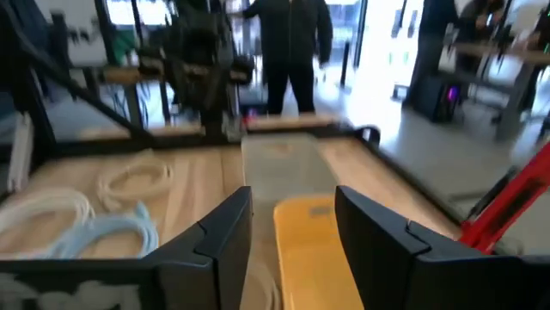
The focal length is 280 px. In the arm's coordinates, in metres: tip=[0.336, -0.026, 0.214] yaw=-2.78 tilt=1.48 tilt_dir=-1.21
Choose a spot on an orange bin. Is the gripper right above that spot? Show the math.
Orange bin: at (310, 232)
Going straight down, the gripper lands: below the picture
Offset right in the picture ~ 0.035 m
Offset up in the picture ~ 0.211 m
Picture right, in the arm's axes = (cos(yaw), sin(yaw)) = (cos(-2.78), sin(-2.78)) = (-0.935, -0.354)
Picture up, in the arm's axes = (-sin(yaw), cos(yaw)) = (0.354, -0.935)
Move = offset right * picture right + offset up * picture up = 0.035 * (-0.935, -0.354) + 0.211 * (0.354, -0.935) = (0.042, -0.210) m
Target = tip + move = (0.336, -0.026) + (0.042, -0.210) = (0.378, -0.236) m
Distance to move = sqrt(0.042**2 + (-0.210)**2) = 0.214 m
Lined up (within 0.02 m)? 0.214 >= 0.02, so no
